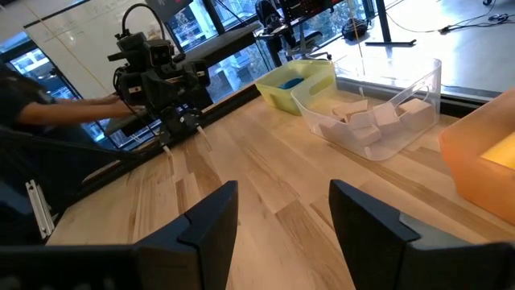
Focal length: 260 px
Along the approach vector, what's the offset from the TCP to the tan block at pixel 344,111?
Roughly 374 millimeters.
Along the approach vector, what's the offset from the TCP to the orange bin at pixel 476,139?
Roughly 150 millimeters.
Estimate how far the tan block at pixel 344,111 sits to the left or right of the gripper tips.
Right by 139 millimeters.
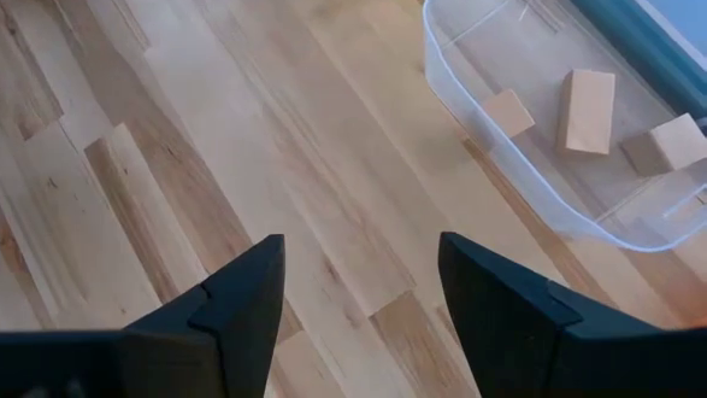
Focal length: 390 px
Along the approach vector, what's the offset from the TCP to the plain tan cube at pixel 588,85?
Roughly 194 millimeters.
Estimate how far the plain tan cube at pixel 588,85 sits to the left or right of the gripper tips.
Right by 178 millimeters.
